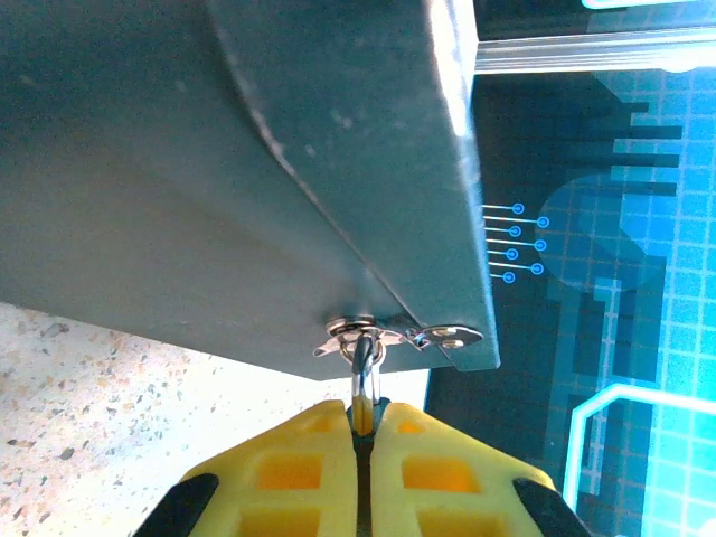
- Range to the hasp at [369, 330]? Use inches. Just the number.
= 3.8
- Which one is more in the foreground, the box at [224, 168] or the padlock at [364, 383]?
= box
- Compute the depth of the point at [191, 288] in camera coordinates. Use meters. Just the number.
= 0.084
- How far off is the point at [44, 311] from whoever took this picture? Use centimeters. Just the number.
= 10.3
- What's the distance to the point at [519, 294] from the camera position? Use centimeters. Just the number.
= 66.7
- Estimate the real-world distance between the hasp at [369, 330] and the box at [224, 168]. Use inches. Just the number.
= 2.2
